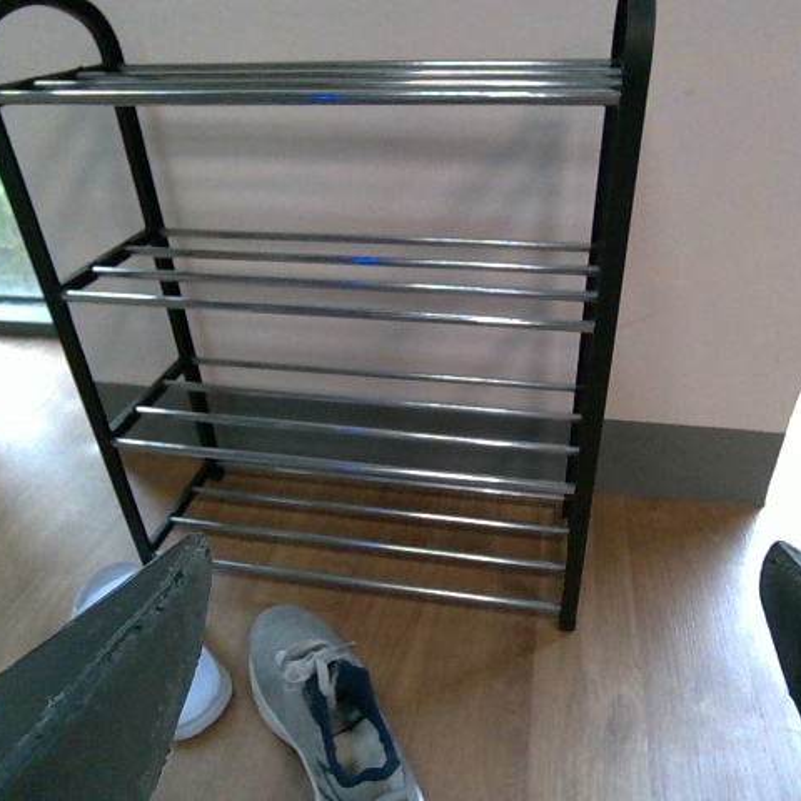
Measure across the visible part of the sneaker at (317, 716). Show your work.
Actual span ≈ 9.6 cm
Endpoints: (276, 735), (372, 692)
Span in the image = sqrt((372 - 276)^2 + (735 - 692)^2) = 105 px
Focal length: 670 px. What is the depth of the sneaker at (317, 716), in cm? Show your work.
Distance = focal length * actual span / span in the image = 670 * 9.6 / 105 = 61.3 cm
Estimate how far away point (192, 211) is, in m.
0.74
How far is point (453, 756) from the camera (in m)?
0.62
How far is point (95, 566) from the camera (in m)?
0.82
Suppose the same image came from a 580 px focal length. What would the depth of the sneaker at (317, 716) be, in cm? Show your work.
Distance = focal length * actual span / span in the image = 580 * 9.6 / 105 = 53.0 cm
